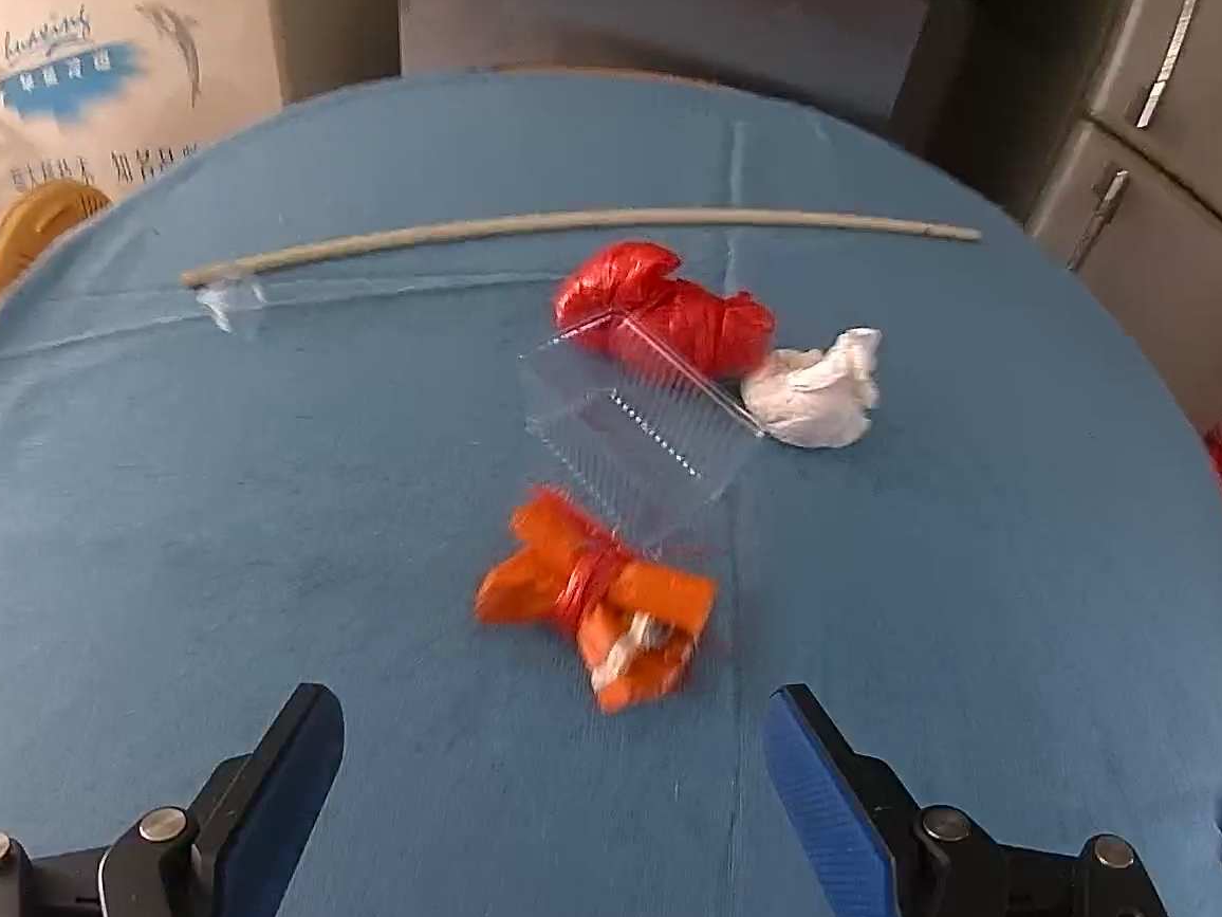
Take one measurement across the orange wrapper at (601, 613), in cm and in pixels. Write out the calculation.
Physical size ≈ 6.5 cm
Endpoints: (506, 560), (687, 662)
Size in pixels = √((687 - 506)² + (662 - 560)²) = 208 px
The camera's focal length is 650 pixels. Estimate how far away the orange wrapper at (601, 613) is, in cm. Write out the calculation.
Depth = focal length × physical size / size in pixels = 650 × 6.5 / 208 = 20.3 cm
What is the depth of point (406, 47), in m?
0.61
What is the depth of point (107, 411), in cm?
25.1
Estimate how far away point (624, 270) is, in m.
0.24
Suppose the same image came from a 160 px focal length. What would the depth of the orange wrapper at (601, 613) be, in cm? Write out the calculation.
Depth = focal length × physical size / size in pixels = 160 × 6.5 / 208 = 5.0 cm
